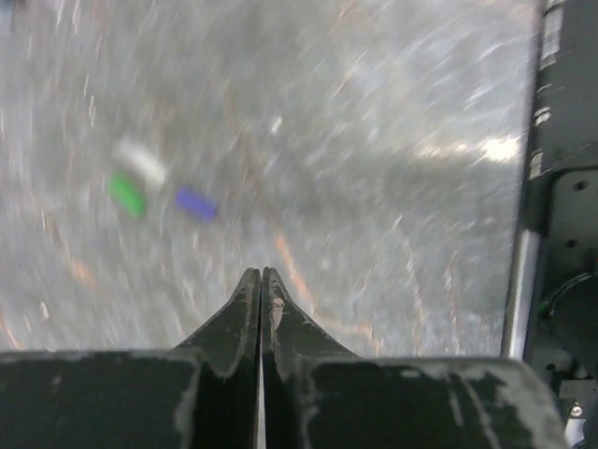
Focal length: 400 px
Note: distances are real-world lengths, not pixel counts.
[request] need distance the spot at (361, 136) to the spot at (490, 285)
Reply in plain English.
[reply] That's roughly 14.7 cm.
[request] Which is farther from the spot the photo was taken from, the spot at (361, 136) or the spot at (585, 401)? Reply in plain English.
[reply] The spot at (585, 401) lies farther out.
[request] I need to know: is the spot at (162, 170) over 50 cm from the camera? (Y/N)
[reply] N
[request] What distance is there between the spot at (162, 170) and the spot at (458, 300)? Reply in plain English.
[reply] Somewhere around 24.0 cm.
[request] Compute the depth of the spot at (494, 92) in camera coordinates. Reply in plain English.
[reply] The camera is 26.3 cm from the spot at (494, 92).
